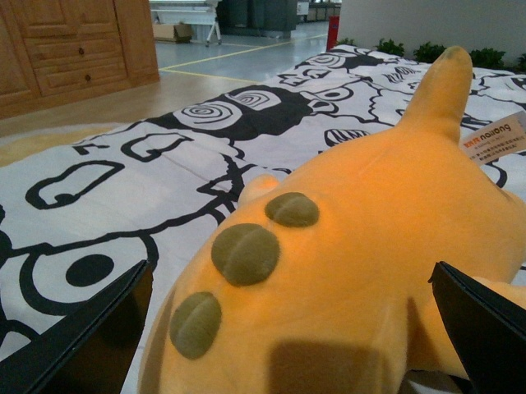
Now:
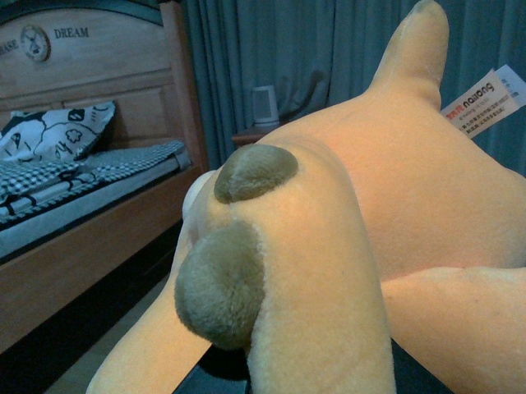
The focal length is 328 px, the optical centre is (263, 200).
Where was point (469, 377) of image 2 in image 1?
out of view
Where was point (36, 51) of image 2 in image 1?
out of view
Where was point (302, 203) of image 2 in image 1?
moved
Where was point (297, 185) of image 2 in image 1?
moved
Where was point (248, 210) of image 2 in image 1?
moved
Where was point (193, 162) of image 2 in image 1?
hidden
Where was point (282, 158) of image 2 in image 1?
moved
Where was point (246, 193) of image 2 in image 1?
moved
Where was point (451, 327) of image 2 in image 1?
out of view
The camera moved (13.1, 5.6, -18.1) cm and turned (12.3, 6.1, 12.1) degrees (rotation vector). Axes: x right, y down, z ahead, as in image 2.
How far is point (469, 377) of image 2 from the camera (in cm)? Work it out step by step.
Same point in image 1: out of view, so can't triangulate
Estimated depth ≈ 8.7 cm
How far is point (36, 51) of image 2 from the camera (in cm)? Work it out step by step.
Same point in image 1: out of view, so can't triangulate
Estimated depth ≈ 131.9 cm
